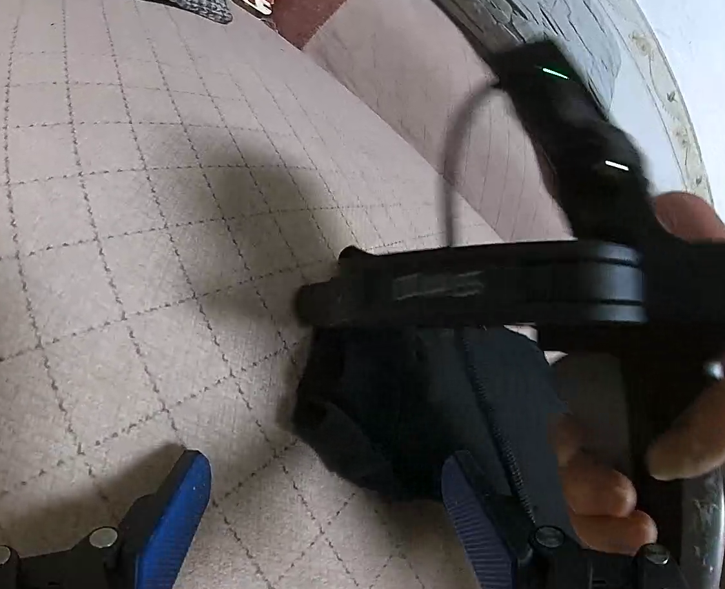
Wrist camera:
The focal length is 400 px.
Work out whether the point at column 464, row 573 or the pinkish quilted sofa cover @ column 71, row 208 is the more distant one.
Answer: The point at column 464, row 573.
Which is closest to the camera between the point at column 124, row 37 and the point at column 512, row 182?
Answer: The point at column 124, row 37.
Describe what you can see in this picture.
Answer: A hand holds a black gripper-like device over a black cloth item with a zipper on a pinkish-beige quilted surface, with two blue-padded gripper fingers at the bottom edge.
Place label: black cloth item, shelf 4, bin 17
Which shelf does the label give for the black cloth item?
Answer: The label gives shelf 4.
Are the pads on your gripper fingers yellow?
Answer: No, the pads on your gripper fingers are blue.
Along the viewing direction, how far away is the point at column 539, row 304?
Answer: 8.6 centimeters.
What's the depth to the point at column 277, row 257?
Answer: 19.6 centimeters.
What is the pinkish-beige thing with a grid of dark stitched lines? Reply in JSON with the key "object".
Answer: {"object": "quilted fabric cover"}
